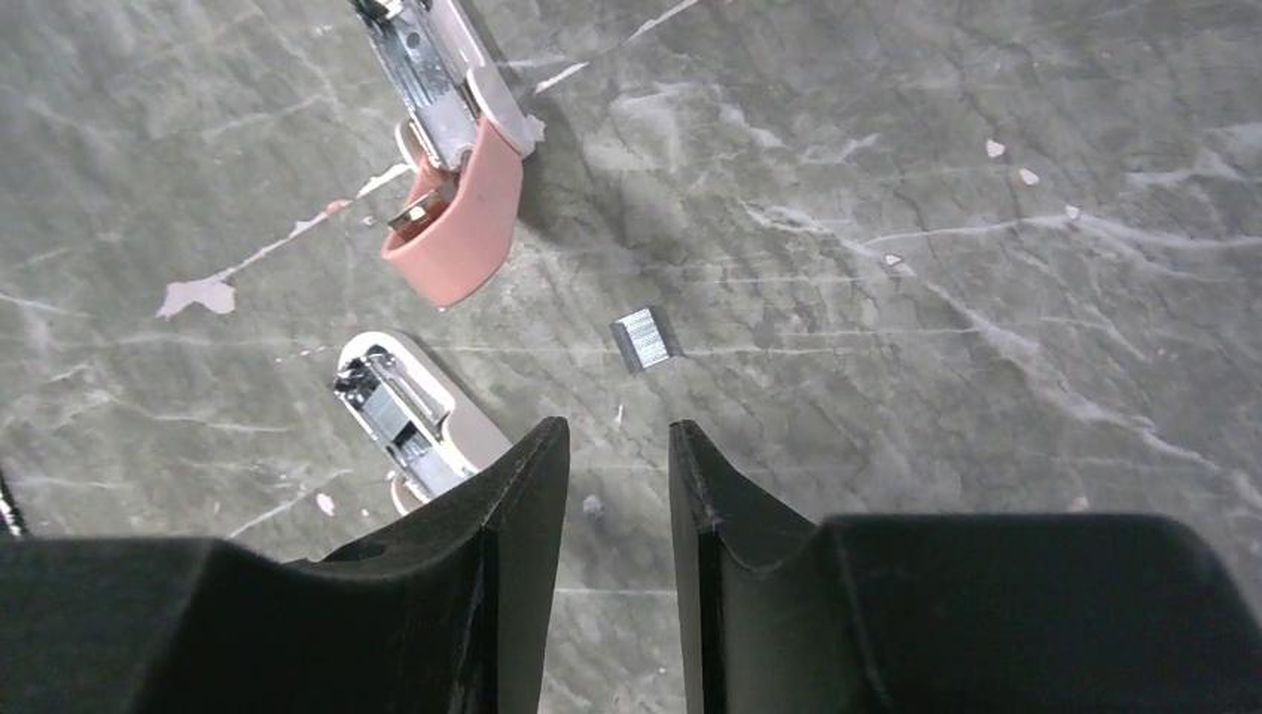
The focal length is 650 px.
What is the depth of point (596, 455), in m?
0.19
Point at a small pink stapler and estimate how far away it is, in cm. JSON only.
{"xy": [457, 261], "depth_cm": 12.5}
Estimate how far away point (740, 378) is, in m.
0.18
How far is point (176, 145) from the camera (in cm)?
21.3
